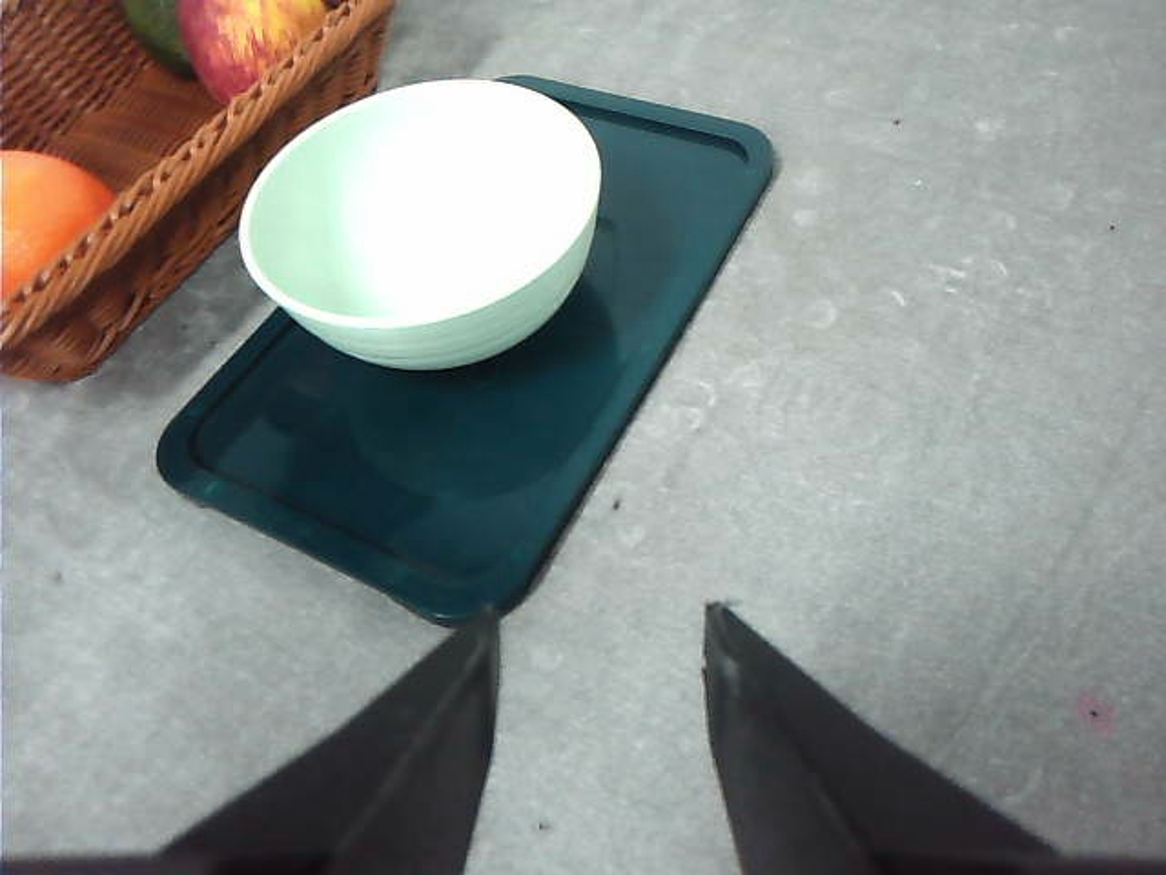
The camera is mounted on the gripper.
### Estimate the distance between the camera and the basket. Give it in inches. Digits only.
13.0

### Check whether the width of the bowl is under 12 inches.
Yep

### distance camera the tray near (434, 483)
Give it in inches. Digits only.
11.9

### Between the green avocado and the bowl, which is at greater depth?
green avocado

